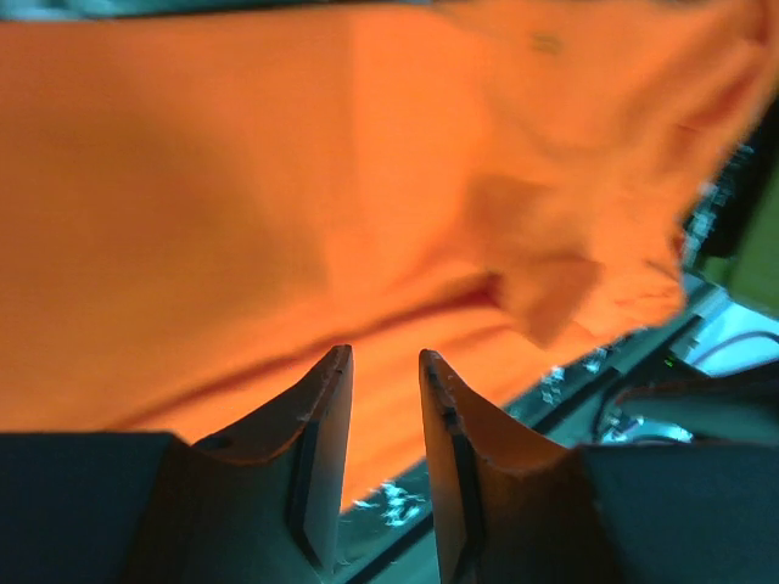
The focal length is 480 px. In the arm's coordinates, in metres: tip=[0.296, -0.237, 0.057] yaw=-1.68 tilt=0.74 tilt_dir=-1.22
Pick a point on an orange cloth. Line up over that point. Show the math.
Orange cloth: at (239, 194)
Spot straight below the gripper: (322, 307)
Error right in the image: about -0.025 m
Error up in the image: about 0.050 m
Image right, in the arm's axes = (cos(yaw), sin(yaw)) = (cos(-1.68), sin(-1.68)) = (-0.109, -0.994)
Image up, in the arm's axes = (-sin(yaw), cos(yaw)) = (0.994, -0.109)
Move = error right * image right + error up * image up = -0.025 * (-0.109, -0.994) + 0.050 * (0.994, -0.109) = (0.052, 0.019) m
New position = tip + move = (0.296, -0.237) + (0.052, 0.019) = (0.348, -0.218) m
Distance to move = sqrt(0.052^2 + 0.019^2) = 0.055 m
Lined up to begin with (within 0.02 m)? 0.055 >= 0.02, so no
